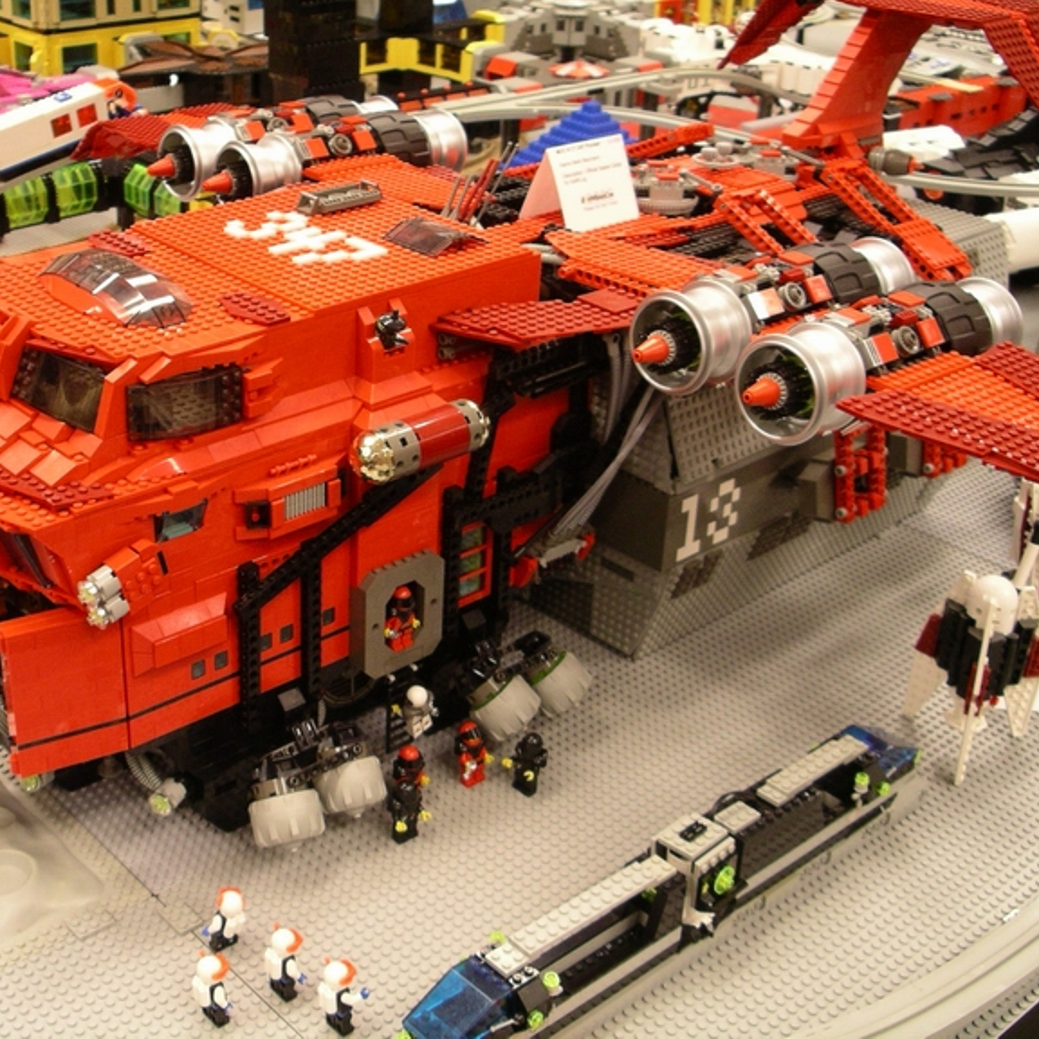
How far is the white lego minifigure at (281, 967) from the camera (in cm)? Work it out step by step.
Opposite edges: (282, 926), (285, 1001)
Actual span: about 4.1 cm
Apparent span = sqrt((285 - 282)^2 + (1001 - 926)^2) = 75 px
Focal length: about 1540 px
Distance = focal length * actual span / apparent span = 1540 * 4.1 / 75 = 84.2 cm
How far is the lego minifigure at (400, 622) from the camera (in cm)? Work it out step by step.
Opposite edges: (406, 583), (399, 652)
Actual span: about 4.4 cm
Apparent span = sqrt((406 - 399)^2 + (652 - 583)^2) = 69 px
Distance = focal length * actual span / apparent span = 1540 * 4.4 / 69 = 98.2 cm
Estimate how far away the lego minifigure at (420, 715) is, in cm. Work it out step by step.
Opposite edges: (415, 684), (415, 739)
Actual span: about 3.5 cm
Apparent span = 739 - 684 = 55 px
Distance = focal length * actual span / apparent span = 1540 * 3.5 / 55 = 98.0 cm
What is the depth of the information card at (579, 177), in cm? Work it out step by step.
Opposite edges: (520, 213), (634, 188)
Actual span: about 7.8 cm
Apparent span = sqrt((634 - 520)^2 + (213 - 188)^2) = 117 px
Distance = focal length * actual span / apparent span = 1540 * 7.8 / 117 = 102.7 cm
